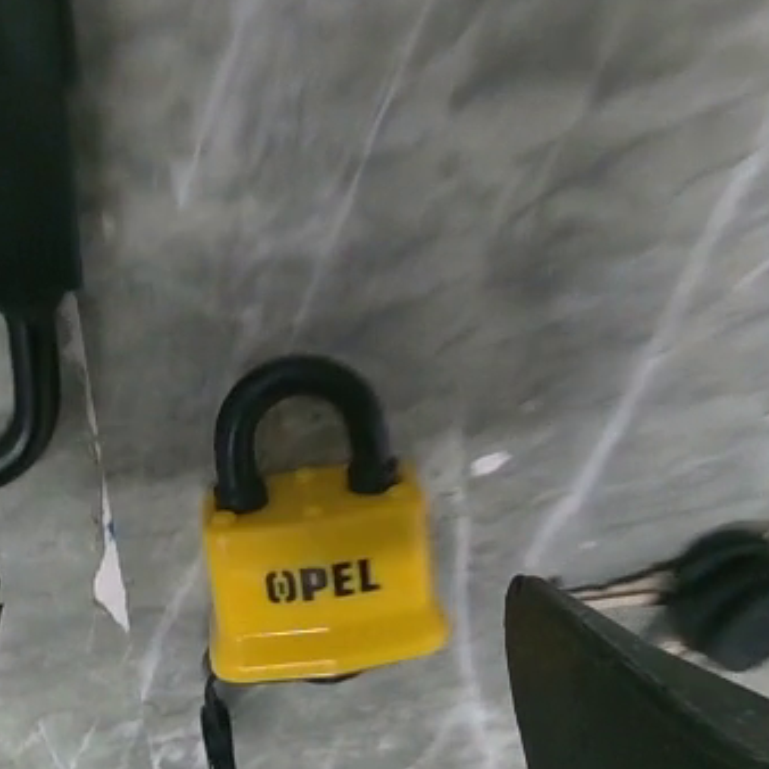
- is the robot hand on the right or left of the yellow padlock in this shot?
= left
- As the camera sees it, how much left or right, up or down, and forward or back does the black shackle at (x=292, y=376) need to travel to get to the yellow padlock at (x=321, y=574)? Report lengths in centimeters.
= right by 0.6 / down by 3.7 / forward by 0.5
